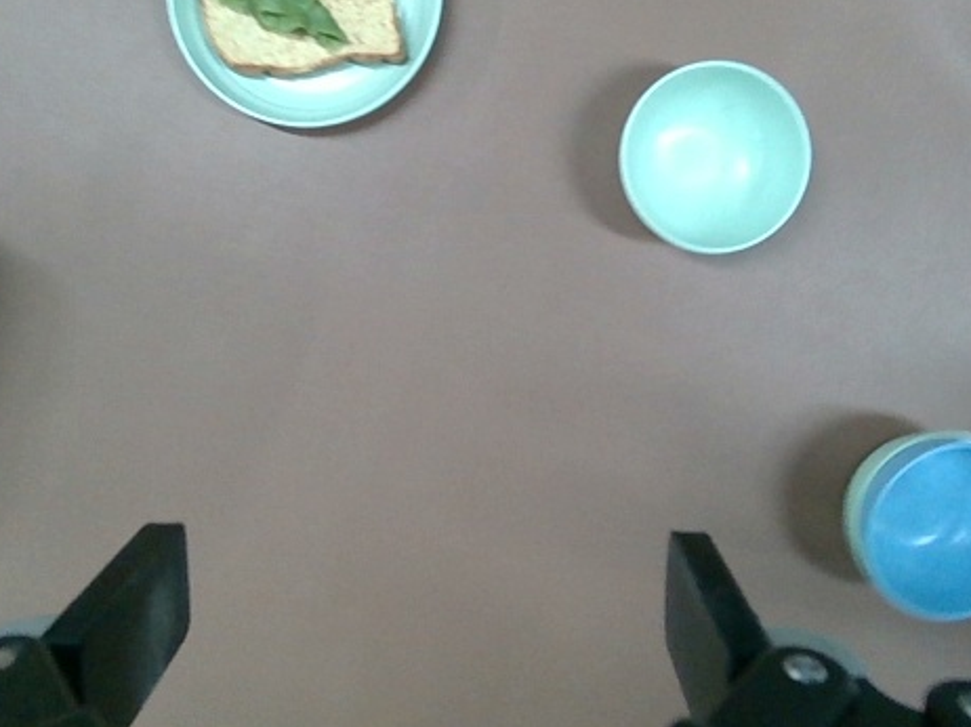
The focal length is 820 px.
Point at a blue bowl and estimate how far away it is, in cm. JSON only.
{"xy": [946, 509], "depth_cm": 60.4}
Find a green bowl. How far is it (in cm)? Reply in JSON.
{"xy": [713, 158], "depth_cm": 61.5}
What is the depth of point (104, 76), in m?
0.61
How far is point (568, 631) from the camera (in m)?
0.64
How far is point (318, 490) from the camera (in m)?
0.63
